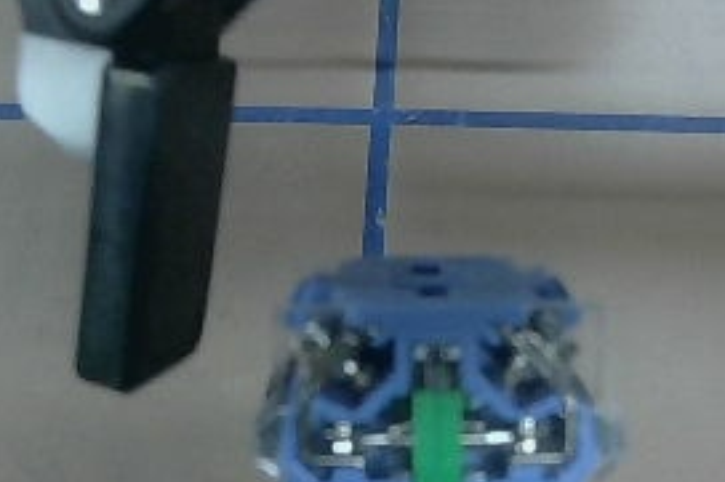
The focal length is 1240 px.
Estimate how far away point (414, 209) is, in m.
0.573
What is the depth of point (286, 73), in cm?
61.9
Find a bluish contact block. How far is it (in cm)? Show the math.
Location: (433, 424)
Edges: (270, 392), (587, 392)
Apparent size = 587 − 270 = 317 px
Real size ≈ 3.3 cm
Distance = focal length × real size / apparent size = 1240 × 3.3 / 317 = 12.9 cm
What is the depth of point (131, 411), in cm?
52.9
